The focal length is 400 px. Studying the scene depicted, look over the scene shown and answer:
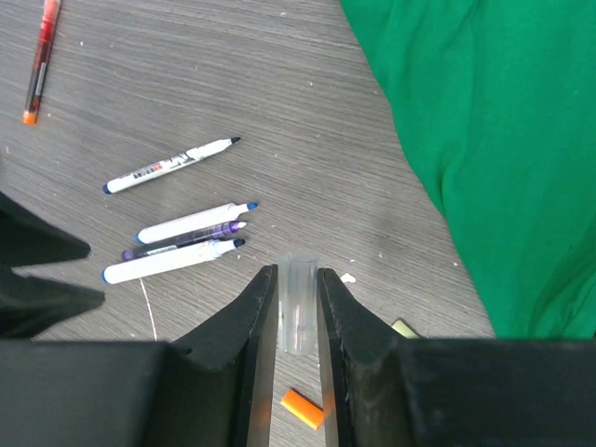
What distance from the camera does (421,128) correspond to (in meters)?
0.215

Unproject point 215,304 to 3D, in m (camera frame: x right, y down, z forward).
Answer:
(-0.062, 0.062, 0.305)

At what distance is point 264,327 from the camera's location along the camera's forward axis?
0.293 ft

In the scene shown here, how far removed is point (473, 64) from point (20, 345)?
0.728 feet

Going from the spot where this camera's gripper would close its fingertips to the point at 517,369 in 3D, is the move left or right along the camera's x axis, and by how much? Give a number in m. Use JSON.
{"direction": "right", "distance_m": 0.018}

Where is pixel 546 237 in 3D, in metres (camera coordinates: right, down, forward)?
(0.128, 0.007, 0.204)

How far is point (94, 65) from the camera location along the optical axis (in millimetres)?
348

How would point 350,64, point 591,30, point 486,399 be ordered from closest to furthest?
point 486,399
point 591,30
point 350,64

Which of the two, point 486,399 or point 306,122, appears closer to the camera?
point 486,399

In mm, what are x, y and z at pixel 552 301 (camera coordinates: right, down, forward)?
(128, 39, 198)

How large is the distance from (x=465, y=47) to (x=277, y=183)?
0.140 meters

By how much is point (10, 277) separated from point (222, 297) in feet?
0.467

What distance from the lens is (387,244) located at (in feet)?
0.822

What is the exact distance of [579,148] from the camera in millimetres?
196

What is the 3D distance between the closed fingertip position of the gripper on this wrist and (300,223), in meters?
0.127

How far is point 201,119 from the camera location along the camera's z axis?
304 mm

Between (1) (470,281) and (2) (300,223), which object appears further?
(2) (300,223)

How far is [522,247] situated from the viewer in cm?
20.7

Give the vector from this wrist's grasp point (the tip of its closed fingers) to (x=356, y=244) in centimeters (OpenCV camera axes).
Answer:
(3.8, -0.6, 11.0)

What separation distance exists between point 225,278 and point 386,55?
186 millimetres

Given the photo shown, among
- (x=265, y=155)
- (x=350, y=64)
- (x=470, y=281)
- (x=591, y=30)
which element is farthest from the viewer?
(x=265, y=155)

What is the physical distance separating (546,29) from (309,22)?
14.0cm

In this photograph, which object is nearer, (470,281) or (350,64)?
(470,281)

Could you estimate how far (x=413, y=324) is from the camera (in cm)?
24.6

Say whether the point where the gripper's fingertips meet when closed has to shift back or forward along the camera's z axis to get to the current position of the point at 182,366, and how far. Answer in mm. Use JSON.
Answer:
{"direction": "back", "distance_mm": 109}

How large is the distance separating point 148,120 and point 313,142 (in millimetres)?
145

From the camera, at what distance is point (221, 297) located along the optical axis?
0.303 metres
